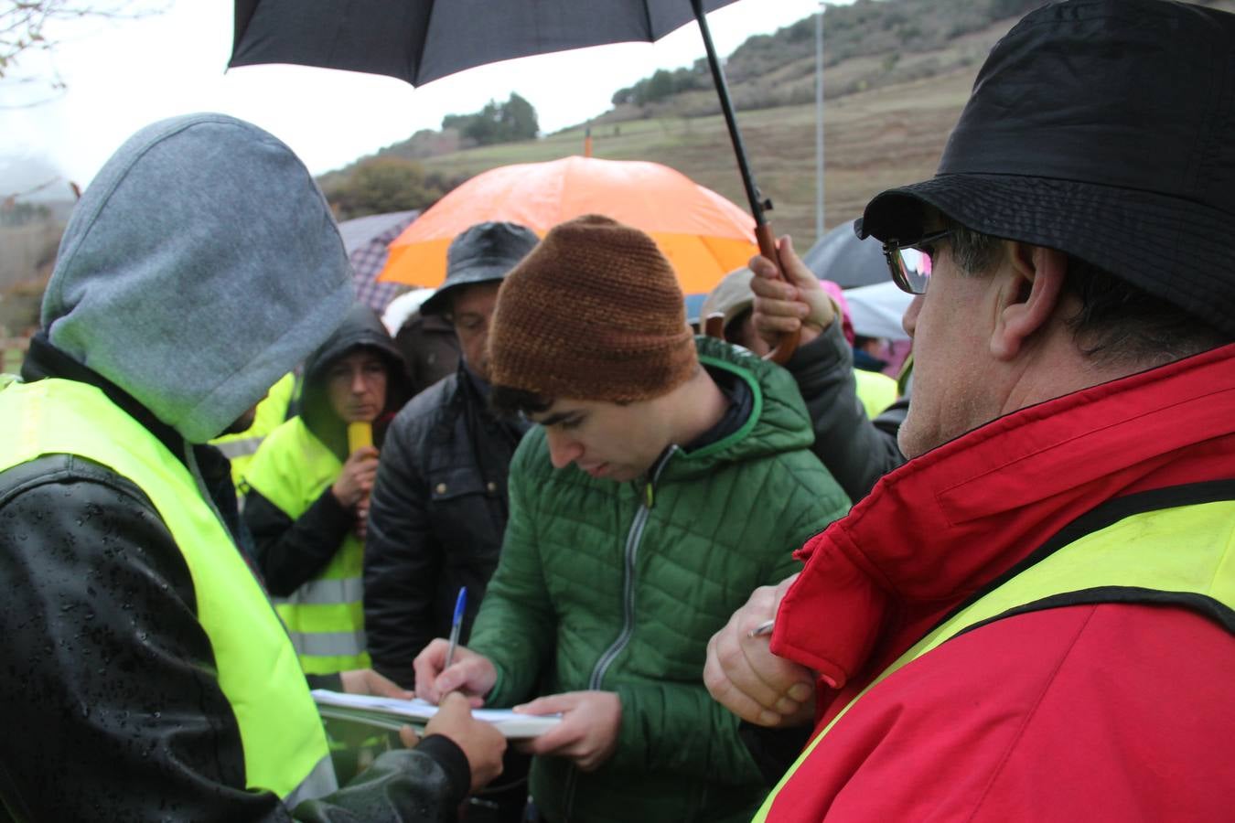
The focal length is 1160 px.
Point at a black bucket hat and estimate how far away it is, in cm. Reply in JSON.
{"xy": [480, 260], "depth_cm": 264.1}
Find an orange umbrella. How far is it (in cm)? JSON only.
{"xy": [574, 194], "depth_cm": 303.0}
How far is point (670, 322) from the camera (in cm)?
191.7
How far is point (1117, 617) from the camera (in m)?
1.14
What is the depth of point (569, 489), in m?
2.00
